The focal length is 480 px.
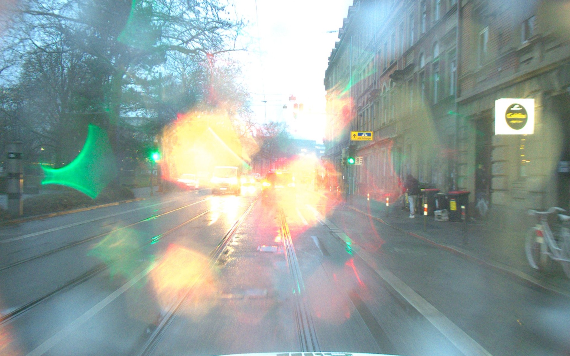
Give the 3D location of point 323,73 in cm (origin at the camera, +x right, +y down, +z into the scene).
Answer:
(203, -577, 2846)

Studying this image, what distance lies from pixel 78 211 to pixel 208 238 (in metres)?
9.17

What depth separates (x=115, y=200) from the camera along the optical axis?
23.3 meters

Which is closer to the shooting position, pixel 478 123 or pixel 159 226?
pixel 159 226

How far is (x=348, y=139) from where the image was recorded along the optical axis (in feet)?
94.4

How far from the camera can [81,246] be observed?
9.85m

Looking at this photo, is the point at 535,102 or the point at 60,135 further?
the point at 60,135

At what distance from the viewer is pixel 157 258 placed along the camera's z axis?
8314 millimetres

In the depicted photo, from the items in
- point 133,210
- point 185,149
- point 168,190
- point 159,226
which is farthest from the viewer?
point 185,149

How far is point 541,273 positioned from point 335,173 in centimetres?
2107

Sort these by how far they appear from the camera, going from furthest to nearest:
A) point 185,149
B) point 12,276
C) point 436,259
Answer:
point 185,149 > point 436,259 > point 12,276

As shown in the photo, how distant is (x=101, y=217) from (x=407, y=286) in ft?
40.5

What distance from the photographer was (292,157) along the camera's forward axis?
2892 cm

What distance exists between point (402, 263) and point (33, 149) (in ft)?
40.3

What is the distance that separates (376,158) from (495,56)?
13494mm

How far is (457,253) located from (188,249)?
5729mm

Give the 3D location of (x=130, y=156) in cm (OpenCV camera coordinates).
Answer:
(-1704, -193, 5135)

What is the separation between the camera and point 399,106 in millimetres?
28105

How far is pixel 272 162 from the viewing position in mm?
24654

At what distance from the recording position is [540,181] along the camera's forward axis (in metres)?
12.7

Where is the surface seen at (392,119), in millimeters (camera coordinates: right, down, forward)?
(6156, -3168, 28555)

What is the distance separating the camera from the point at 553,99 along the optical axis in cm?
1243

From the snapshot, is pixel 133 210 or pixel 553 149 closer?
pixel 553 149
